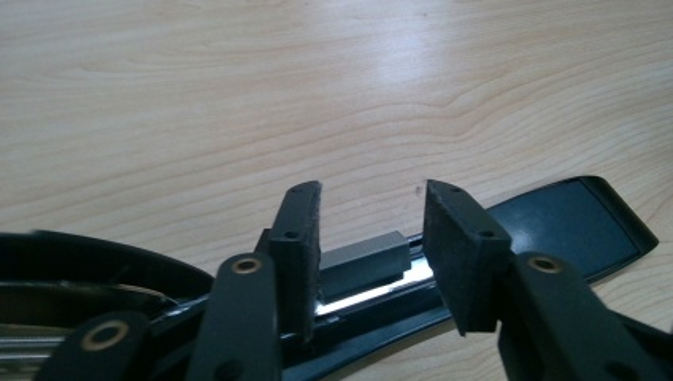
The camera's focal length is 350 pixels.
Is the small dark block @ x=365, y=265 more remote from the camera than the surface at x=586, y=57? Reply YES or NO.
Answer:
NO.
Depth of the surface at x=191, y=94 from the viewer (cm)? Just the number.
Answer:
22.4
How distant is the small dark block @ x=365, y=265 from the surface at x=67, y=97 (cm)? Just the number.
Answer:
23.0
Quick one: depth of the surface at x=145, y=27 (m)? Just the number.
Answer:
0.260
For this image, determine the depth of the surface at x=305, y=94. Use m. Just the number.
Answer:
0.227
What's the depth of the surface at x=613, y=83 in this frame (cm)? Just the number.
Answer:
24.0
